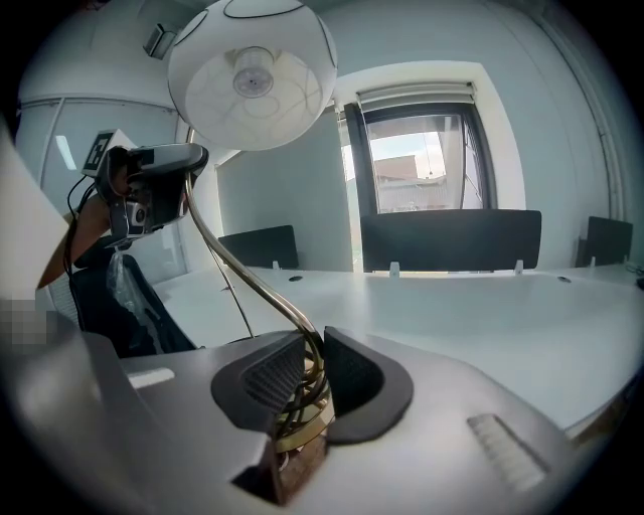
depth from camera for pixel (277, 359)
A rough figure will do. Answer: 7 centimetres
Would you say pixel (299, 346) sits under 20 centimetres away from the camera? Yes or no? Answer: Yes
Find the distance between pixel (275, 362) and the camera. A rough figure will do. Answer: 7 centimetres
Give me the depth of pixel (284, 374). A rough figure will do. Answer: 8 centimetres
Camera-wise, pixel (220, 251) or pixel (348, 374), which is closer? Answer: Pixel (348, 374)
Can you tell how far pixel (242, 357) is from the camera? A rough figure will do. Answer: 6 centimetres
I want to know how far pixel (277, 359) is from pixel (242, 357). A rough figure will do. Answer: 2 centimetres
